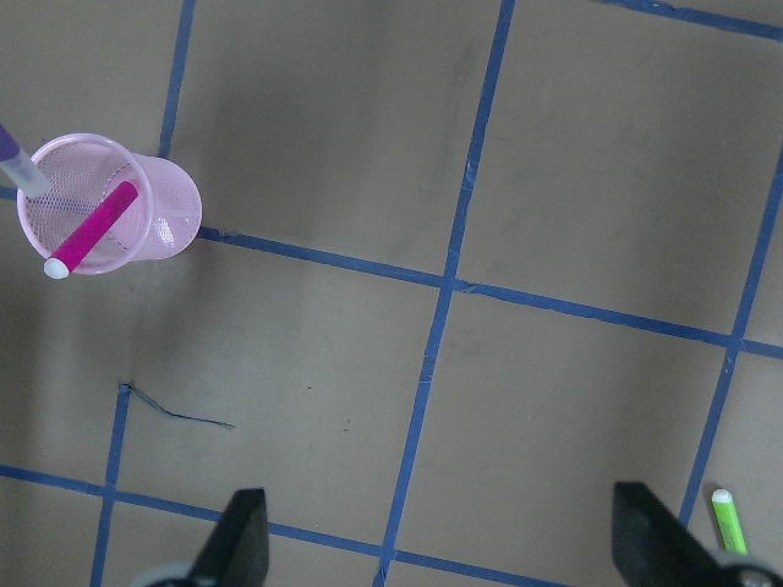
Looking at the image, how far left or right of the fingertips is the cup seen at [165, 208]? [mm]
Answer:
left 166mm
Looking at the image, how far left or right of the fingertips is the pink pen seen at [92, 228]? [mm]
Answer:
left 206mm
How far is it, along the gripper's heading, from the fingertips to the pink pen seen at [92, 228]? [mm]
Answer:
214mm
How much more must the gripper move forward for its fingers to be level with the cup seen at [165, 208]? [mm]
Answer:
233mm
